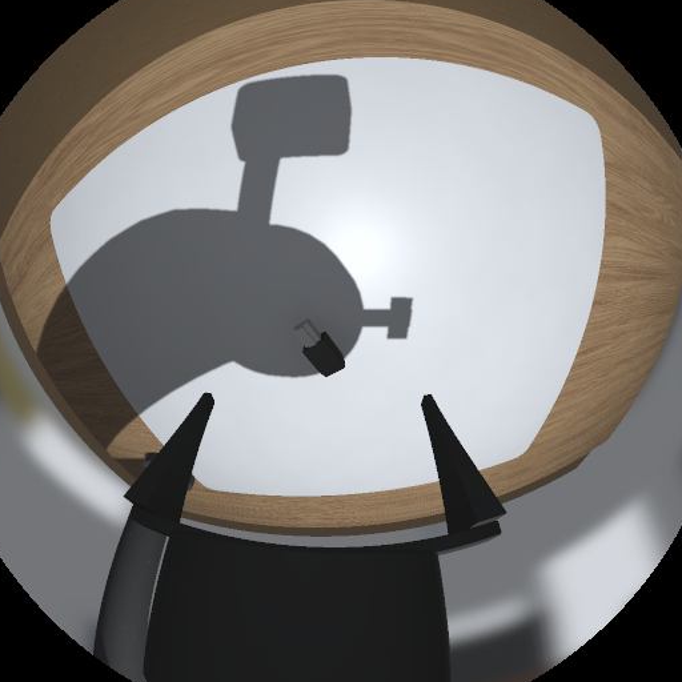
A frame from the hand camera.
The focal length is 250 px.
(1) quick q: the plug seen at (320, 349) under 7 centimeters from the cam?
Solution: Nope.
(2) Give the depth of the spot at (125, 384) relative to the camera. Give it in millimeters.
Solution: 198 millimeters.
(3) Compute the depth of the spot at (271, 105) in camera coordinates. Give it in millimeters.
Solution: 90 millimeters.
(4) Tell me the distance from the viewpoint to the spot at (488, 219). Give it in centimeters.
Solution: 12.7 centimeters.
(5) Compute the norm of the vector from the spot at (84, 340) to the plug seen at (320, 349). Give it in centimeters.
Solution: 27.0 centimeters.
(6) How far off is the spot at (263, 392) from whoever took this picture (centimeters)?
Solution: 19.8 centimeters.
